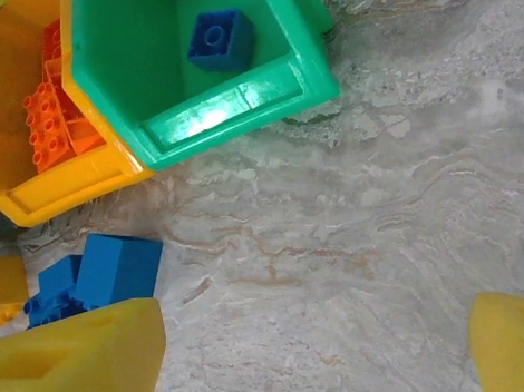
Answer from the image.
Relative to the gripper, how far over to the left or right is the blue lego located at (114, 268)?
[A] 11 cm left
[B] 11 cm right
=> A
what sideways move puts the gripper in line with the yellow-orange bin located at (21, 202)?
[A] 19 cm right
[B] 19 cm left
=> B
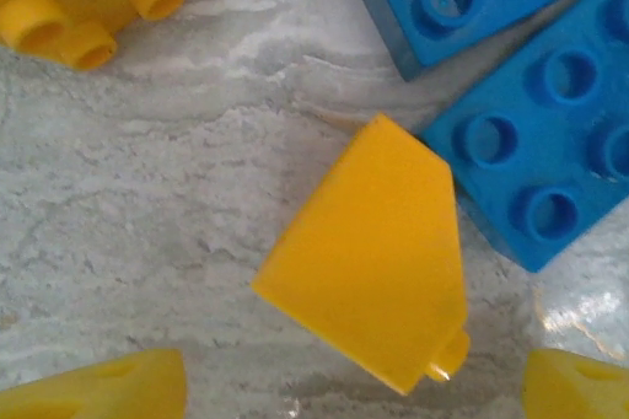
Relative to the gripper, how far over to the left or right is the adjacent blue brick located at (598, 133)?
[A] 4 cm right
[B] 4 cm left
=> A
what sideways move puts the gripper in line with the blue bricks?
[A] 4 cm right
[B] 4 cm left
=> A
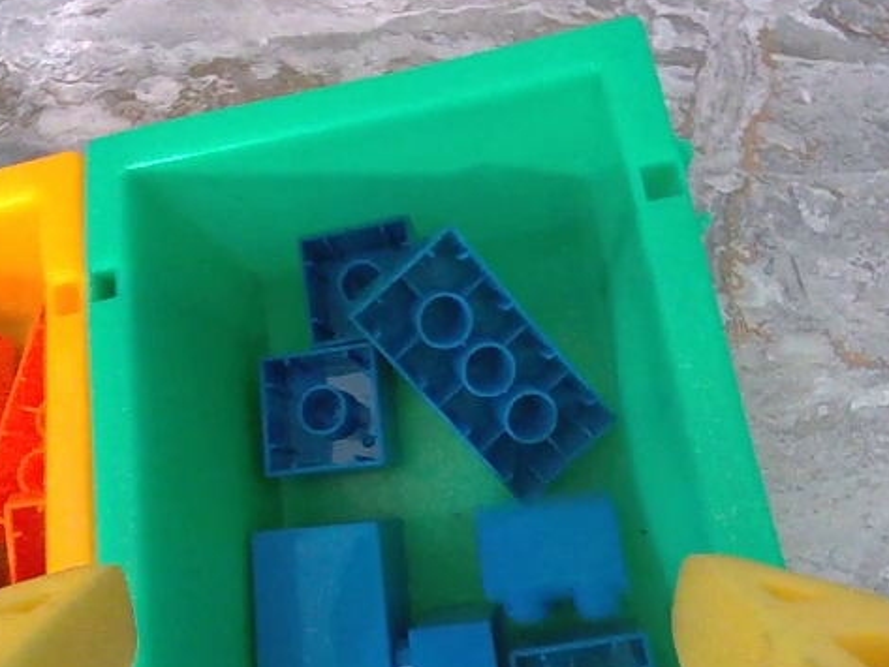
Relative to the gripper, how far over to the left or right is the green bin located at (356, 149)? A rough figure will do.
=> 1 cm left
